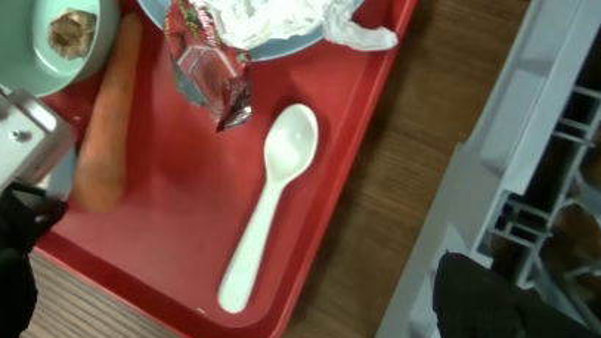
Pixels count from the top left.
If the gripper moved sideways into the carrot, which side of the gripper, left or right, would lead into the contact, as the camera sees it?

left

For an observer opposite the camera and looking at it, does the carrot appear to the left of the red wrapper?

no

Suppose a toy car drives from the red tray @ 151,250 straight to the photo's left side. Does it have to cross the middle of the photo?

no

